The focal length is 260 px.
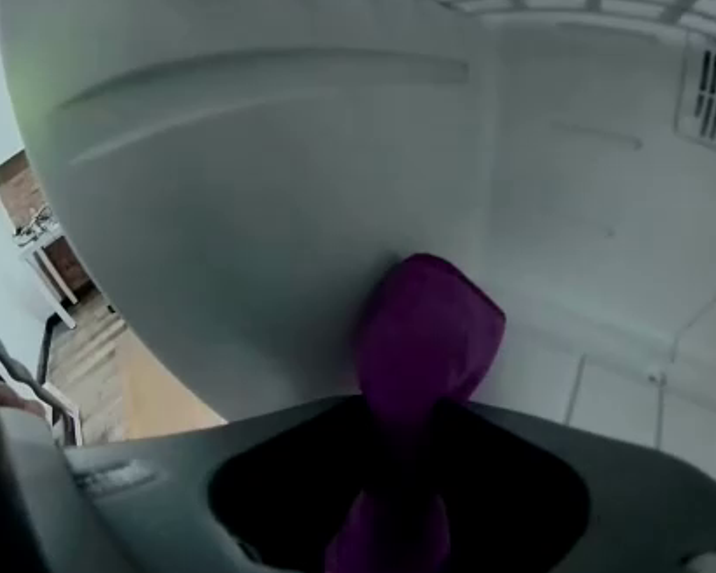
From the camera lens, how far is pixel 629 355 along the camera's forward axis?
0.126m

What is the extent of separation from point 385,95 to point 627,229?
0.165 m

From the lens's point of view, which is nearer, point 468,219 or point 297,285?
point 297,285

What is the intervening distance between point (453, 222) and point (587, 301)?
121 mm

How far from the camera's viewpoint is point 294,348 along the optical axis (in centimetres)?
11.2

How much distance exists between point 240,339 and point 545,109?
19.7 centimetres

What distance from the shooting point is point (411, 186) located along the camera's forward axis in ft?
0.396

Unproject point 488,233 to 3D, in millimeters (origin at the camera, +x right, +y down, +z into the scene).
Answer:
(100, -41, 184)

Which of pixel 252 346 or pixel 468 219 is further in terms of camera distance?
pixel 468 219

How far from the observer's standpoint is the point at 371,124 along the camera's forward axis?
0.306 feet

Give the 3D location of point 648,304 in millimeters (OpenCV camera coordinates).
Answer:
(198, 18, 118)

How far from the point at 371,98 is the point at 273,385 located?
12.4 centimetres

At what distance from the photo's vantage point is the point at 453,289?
0.366ft

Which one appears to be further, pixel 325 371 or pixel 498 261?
pixel 498 261

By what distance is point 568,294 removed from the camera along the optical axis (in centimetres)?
16.0

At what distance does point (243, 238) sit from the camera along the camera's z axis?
8.2 cm

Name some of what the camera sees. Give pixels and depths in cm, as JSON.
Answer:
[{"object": "white inner wall", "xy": [280, 165], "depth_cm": 7.9}, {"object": "purple cloth", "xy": [430, 325], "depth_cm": 10.8}]

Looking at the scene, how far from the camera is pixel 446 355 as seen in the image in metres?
0.105
